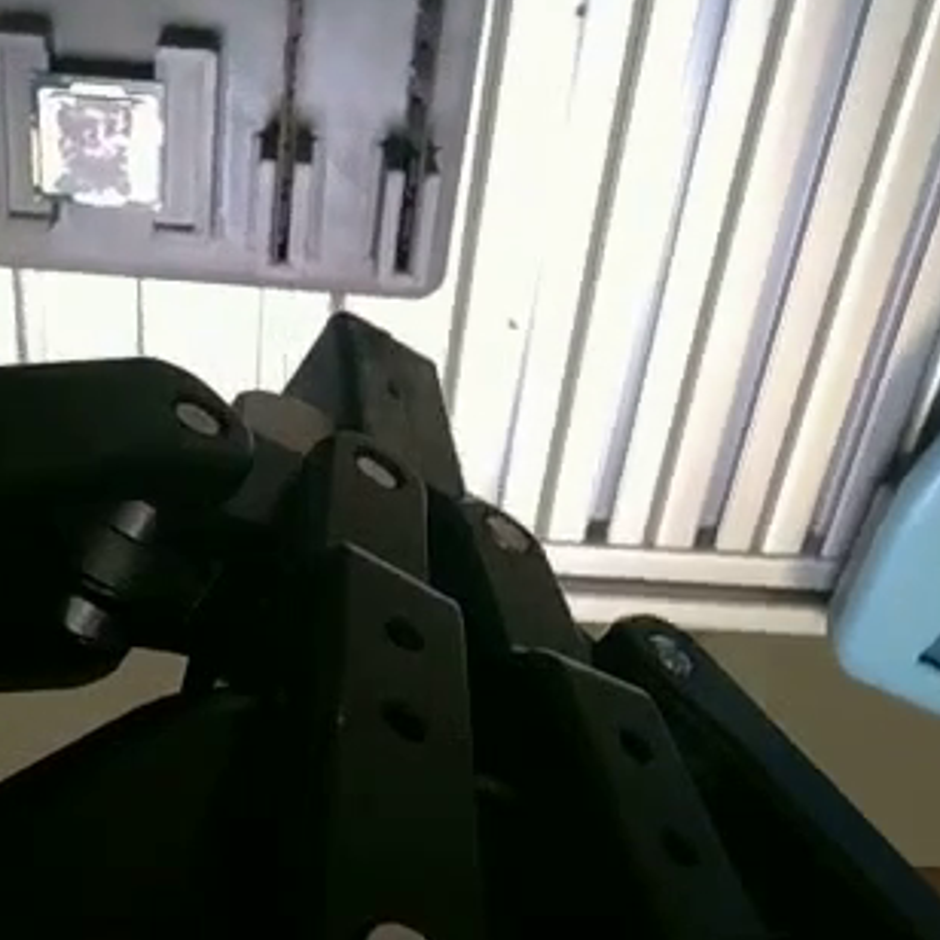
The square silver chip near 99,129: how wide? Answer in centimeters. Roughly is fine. Around 4 centimeters
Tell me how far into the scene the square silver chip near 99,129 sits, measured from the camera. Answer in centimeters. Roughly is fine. Around 34 centimeters
